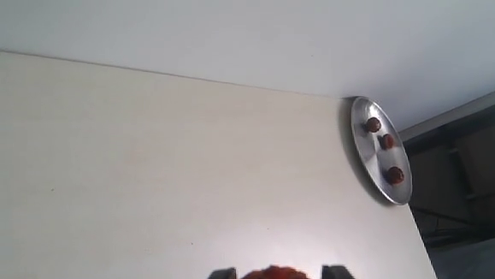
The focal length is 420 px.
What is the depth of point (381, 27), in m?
0.497
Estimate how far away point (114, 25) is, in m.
0.317
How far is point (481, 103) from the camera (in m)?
1.255
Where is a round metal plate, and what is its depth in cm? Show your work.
Pixel: (377, 158)
Opposite edges: (360, 97), (401, 204)
Size in the image = √((401 - 360)² + (204 - 97)²) = 115 px
Actual size ≈ 20.8 cm
Depth = focal length · actual size / size in the image = 420 · 20.8 / 115 = 76.0 cm
